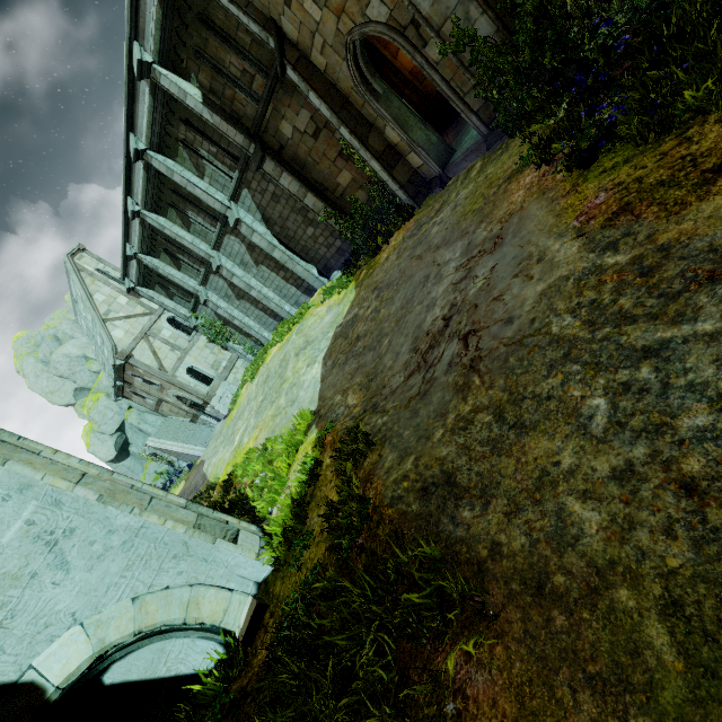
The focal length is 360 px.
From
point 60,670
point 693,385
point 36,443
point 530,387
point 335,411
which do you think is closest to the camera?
point 693,385

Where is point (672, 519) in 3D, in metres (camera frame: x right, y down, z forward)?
(1.90, 0.96, 2.19)

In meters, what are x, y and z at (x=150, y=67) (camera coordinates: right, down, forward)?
(-7.09, -9.90, 12.16)

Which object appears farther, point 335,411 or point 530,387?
point 335,411

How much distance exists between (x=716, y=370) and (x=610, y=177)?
2949mm

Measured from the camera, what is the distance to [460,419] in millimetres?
4086

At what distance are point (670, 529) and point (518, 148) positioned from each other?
720cm

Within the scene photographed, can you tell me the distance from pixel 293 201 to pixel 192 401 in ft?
53.0

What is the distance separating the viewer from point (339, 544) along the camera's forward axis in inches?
168

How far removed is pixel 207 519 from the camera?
213 inches

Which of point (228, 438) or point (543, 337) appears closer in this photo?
point (543, 337)

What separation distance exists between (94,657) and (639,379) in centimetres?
648

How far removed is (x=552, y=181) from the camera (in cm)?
529

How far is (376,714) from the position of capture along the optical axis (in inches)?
108

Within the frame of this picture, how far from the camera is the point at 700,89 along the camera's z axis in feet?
11.6

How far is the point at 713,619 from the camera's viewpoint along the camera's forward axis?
186cm

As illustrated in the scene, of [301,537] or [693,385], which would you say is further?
[301,537]

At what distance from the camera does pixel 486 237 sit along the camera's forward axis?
20.1 ft

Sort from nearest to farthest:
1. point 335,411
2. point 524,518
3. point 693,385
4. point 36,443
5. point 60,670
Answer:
point 693,385 < point 524,518 < point 60,670 < point 36,443 < point 335,411

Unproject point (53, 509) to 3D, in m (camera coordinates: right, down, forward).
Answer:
(-3.90, 1.88, 4.57)

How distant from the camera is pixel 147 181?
1634 cm

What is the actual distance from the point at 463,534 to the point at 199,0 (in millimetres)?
15445

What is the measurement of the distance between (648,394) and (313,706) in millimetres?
3564
